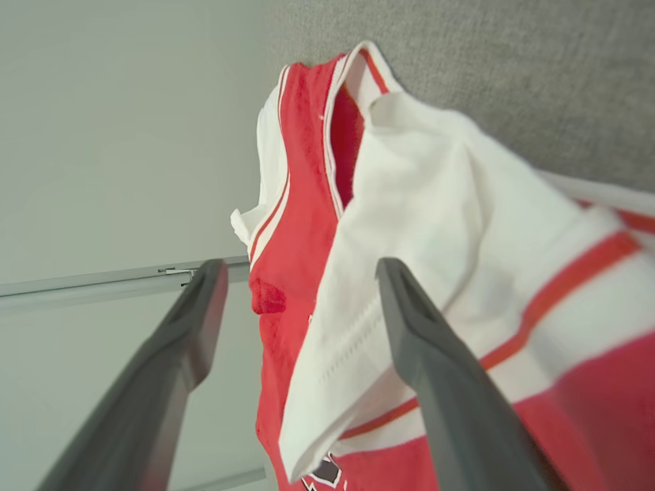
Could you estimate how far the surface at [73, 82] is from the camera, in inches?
It's about 19.0 in away.
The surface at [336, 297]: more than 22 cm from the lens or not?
no
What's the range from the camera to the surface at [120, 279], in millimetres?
The depth is 652 mm.
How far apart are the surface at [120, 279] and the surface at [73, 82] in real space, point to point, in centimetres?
32.7 cm
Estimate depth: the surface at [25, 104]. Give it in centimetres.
That's 47.1 cm.
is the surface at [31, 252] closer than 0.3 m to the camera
no
